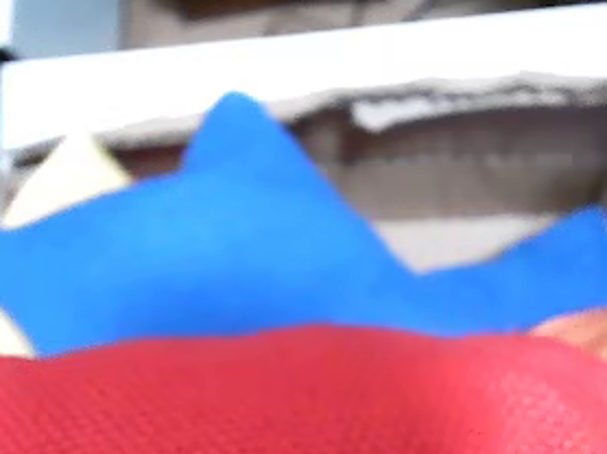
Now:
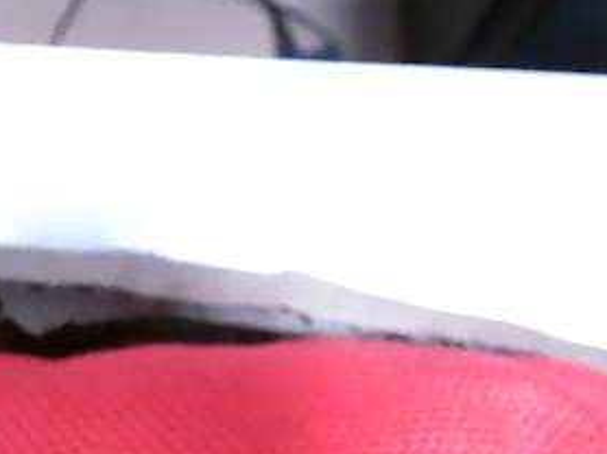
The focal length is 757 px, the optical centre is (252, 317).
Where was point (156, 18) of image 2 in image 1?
hidden
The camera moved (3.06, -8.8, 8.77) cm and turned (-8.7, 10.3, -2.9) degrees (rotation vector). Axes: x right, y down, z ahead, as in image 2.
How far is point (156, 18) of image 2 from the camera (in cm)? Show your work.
In image 1: hidden, so can't triangulate
Estimated depth: about 53.0 cm
